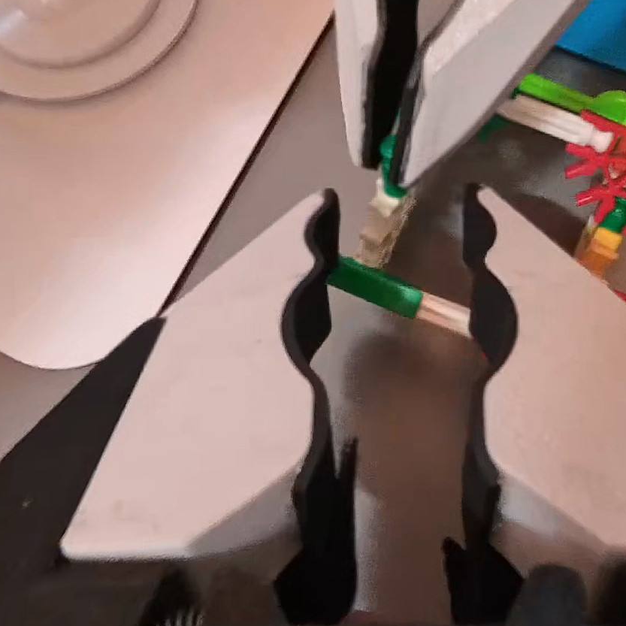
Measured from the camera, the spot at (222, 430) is 79 millimetres away.
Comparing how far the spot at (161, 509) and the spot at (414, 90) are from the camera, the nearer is the spot at (161, 509).
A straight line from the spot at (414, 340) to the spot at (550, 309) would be 79 millimetres long.
